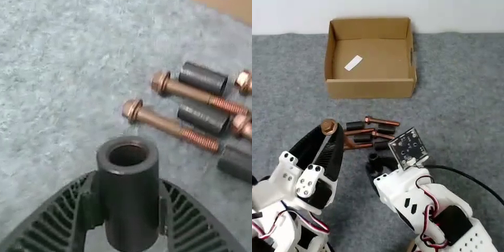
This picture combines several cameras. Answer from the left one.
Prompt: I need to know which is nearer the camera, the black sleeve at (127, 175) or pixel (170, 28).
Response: black sleeve at (127, 175)

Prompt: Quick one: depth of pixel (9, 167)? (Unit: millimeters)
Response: 273

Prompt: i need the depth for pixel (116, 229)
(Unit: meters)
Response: 0.128

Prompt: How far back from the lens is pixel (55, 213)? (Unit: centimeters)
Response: 11.1

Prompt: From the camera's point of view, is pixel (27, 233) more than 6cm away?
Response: Yes.

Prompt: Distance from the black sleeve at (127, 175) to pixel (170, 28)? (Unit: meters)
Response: 0.231

